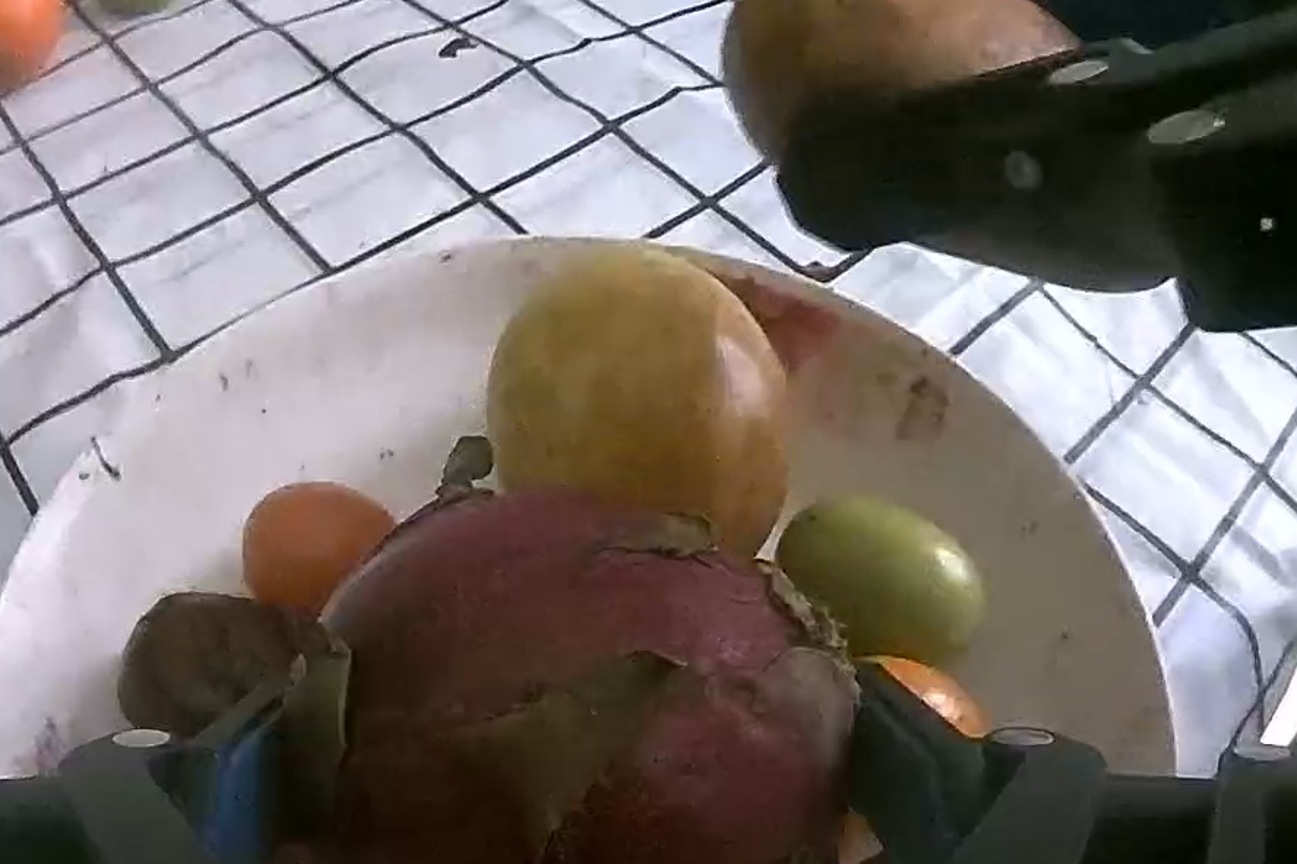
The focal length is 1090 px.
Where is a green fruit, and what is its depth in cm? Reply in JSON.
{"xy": [882, 569], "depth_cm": 18.2}
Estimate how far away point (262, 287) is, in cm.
26.5
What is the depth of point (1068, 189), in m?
0.105
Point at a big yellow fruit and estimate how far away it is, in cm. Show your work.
Pixel: (638, 385)
Opposite edges: (499, 343), (789, 427)
Span in pixels = √((789 - 499)² + (427 - 343)²) = 302 px
Physical span ≈ 5.2 cm
Depth = focal length × physical span / span in pixels = 1090 × 5.2 / 302 = 18.8 cm
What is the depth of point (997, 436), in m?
0.202
